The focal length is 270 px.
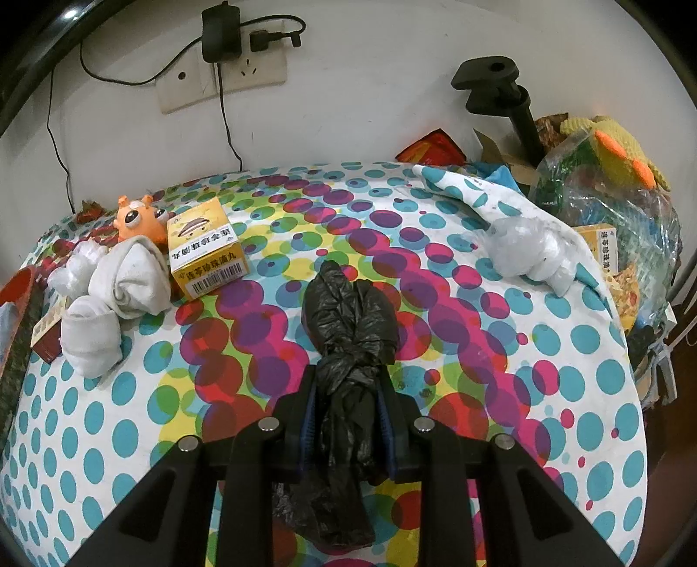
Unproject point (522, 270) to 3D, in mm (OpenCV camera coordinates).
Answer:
(126, -22, 158)

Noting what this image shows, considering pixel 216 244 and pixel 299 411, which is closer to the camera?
pixel 299 411

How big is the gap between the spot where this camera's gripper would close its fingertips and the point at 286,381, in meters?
0.031

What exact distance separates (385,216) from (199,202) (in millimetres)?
215

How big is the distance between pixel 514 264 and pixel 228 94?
0.346 meters

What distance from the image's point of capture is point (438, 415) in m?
0.115

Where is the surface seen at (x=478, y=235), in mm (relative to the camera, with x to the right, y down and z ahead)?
(116, -57, 206)

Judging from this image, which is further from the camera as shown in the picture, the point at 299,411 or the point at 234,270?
the point at 234,270

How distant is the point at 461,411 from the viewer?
11.5 cm

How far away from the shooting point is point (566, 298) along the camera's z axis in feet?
0.513

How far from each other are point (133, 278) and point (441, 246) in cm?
21.9

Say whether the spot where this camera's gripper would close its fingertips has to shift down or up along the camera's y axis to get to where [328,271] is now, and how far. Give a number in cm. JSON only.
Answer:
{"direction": "up", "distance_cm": 5.2}

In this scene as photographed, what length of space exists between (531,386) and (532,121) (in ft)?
0.971

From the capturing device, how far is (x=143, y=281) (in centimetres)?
13.0

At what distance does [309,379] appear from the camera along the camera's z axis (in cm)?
10.1

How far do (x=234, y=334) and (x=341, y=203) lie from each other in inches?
6.14

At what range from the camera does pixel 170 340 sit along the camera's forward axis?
0.147m

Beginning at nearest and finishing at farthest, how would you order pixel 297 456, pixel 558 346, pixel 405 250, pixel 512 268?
pixel 297 456, pixel 558 346, pixel 512 268, pixel 405 250

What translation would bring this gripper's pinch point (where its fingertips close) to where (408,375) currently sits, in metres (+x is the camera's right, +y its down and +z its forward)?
(0.032, 0.001, 0.001)

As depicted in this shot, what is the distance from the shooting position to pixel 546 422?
4.09 inches

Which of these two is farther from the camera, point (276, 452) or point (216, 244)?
point (216, 244)

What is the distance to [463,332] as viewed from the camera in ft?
0.478

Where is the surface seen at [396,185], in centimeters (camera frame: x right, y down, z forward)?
(5.6, -12.4, 26.5)

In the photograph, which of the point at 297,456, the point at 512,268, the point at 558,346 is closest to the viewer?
the point at 297,456

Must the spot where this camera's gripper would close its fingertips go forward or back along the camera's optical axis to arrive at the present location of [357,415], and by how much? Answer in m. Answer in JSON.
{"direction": "back", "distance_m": 0.039}

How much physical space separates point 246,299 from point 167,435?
0.100m

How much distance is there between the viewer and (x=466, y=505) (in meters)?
0.043
